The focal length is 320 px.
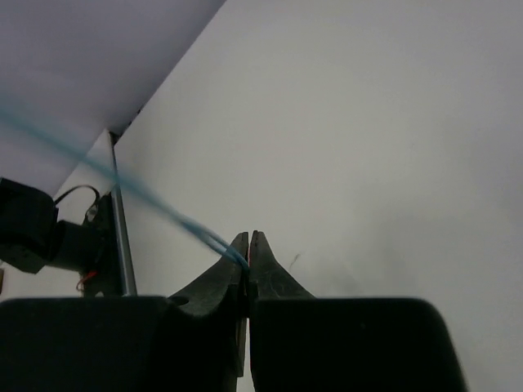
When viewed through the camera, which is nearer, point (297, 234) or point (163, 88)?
point (297, 234)

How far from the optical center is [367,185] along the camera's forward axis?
228mm

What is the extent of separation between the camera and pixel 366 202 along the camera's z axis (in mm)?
223

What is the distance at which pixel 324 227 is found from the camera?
238 mm

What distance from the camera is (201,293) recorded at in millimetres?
81

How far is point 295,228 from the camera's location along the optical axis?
0.834 ft

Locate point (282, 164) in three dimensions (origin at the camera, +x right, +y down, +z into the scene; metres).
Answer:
(0.017, -0.030, 0.289)

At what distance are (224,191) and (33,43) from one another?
17.40 inches

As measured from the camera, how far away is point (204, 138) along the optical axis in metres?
0.391

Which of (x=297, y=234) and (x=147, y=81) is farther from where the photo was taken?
(x=147, y=81)

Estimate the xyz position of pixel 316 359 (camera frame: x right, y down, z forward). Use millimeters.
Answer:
(5, 15, 30)

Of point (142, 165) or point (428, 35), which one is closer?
point (428, 35)

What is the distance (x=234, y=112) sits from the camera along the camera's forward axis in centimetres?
37.0

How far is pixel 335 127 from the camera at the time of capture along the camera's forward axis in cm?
26.6

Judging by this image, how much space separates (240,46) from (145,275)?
1.015ft

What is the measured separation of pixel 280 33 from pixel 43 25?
0.392 metres

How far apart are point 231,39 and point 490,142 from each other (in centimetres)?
36.5
